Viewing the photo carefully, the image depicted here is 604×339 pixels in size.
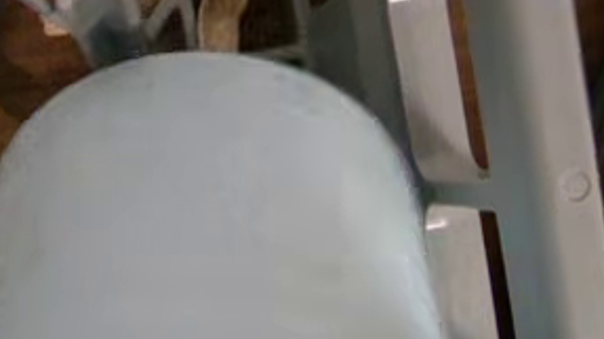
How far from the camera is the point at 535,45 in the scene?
9.2 centimetres

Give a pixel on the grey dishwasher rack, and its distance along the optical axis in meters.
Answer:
[491,167], 0.096 meters

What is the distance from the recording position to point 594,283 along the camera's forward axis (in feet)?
0.303

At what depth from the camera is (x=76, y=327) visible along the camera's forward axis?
0.235 feet

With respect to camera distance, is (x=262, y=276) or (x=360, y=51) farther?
(x=360, y=51)

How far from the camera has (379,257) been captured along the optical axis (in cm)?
9.0

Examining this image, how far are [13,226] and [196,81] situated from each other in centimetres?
3.2

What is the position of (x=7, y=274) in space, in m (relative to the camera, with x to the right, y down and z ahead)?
(-0.037, 0.013, 0.081)

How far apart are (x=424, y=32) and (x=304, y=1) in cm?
5.7

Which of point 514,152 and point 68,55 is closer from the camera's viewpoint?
point 514,152

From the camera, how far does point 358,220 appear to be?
91 millimetres

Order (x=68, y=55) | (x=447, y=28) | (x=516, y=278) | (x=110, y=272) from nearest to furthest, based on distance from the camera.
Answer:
(x=110, y=272) < (x=516, y=278) < (x=447, y=28) < (x=68, y=55)

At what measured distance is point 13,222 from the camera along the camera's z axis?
87mm

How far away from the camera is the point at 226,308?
0.243ft

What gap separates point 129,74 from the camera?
0.099 m

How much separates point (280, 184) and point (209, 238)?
1.3cm

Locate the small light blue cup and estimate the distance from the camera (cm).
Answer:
(196, 314), 7.3 cm

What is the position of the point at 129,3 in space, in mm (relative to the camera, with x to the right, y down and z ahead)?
(-26, -25, 103)
